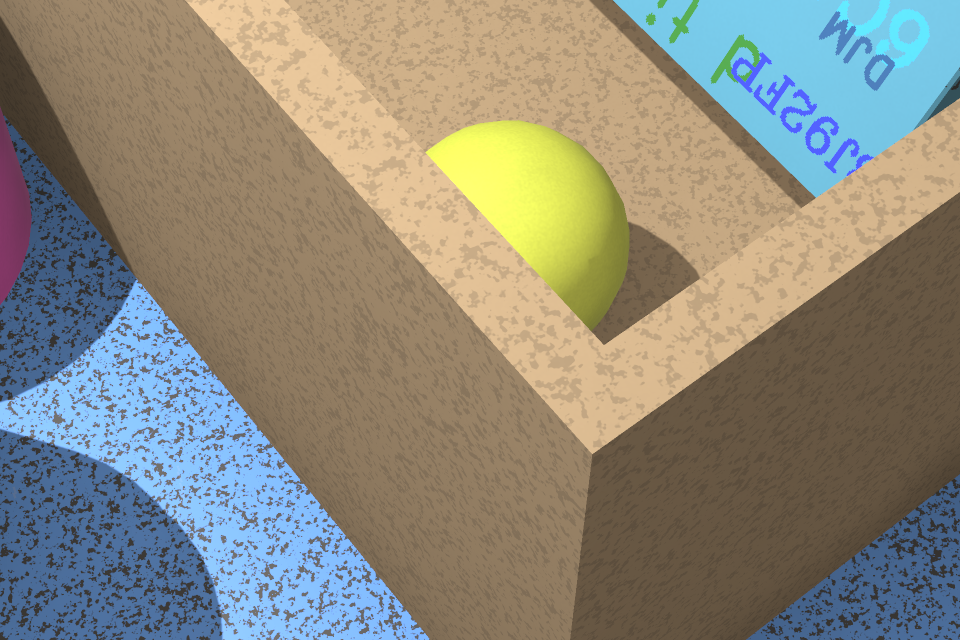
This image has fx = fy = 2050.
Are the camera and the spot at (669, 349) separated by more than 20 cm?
Yes
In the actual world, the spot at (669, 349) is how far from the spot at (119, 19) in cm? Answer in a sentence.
Going straight from the spot at (669, 349) to the spot at (119, 19) covers 14.2 cm.
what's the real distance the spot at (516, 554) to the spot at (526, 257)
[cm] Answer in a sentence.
The actual distance between the spot at (516, 554) and the spot at (526, 257) is close to 10.2 cm.
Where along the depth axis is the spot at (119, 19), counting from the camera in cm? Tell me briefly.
The spot at (119, 19) sits 40.1 cm from the camera.
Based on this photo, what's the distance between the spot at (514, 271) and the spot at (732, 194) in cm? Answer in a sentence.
Going straight from the spot at (514, 271) to the spot at (732, 194) covers 21.8 cm.
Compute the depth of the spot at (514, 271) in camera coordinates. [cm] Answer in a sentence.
Seen from the camera, the spot at (514, 271) lies at a depth of 33.1 cm.
